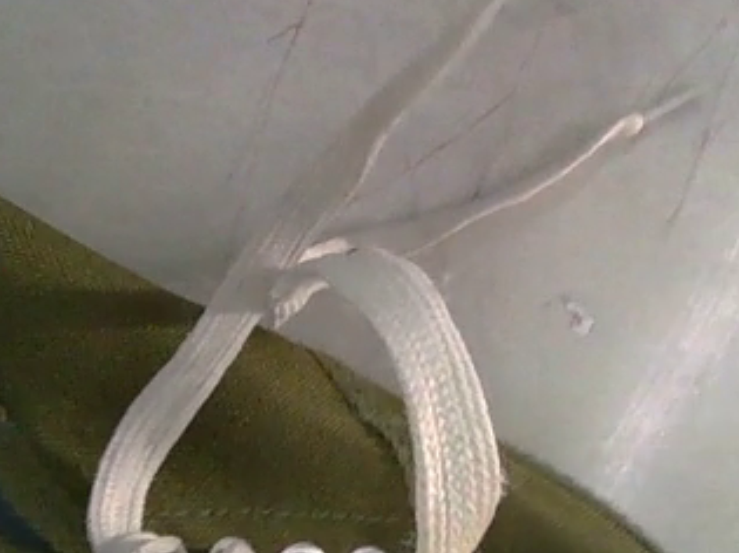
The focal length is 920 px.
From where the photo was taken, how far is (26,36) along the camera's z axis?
0.196m

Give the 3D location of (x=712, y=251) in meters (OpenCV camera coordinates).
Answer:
(0.084, -0.006, 0.220)

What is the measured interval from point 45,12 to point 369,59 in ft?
0.226

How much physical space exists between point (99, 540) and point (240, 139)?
3.87 inches

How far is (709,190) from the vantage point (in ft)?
0.723

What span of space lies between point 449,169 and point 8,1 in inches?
3.93

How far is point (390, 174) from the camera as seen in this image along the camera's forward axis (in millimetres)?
208

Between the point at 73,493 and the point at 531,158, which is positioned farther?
the point at 531,158

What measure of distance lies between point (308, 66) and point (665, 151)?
0.285 ft

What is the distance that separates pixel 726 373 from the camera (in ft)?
0.724

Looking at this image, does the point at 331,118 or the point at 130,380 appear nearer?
the point at 130,380

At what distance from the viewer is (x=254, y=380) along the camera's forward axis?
0.152 m

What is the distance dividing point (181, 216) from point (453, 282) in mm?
62

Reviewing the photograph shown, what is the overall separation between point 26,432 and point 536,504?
9.2 centimetres

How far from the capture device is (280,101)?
8.04 inches

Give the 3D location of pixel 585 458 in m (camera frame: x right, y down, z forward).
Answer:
(0.051, 0.043, 0.215)

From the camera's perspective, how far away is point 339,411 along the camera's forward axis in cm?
15.8

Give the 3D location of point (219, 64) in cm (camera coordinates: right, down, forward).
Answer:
(-3.2, -4.6, 20.2)

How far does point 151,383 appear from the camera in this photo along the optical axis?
145 millimetres

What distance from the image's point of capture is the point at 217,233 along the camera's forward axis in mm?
202

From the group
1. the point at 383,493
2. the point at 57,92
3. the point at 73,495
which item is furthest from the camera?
the point at 57,92

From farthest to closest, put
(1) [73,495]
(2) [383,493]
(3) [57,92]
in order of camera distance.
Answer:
(3) [57,92]
(2) [383,493]
(1) [73,495]

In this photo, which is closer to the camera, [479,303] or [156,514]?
[156,514]
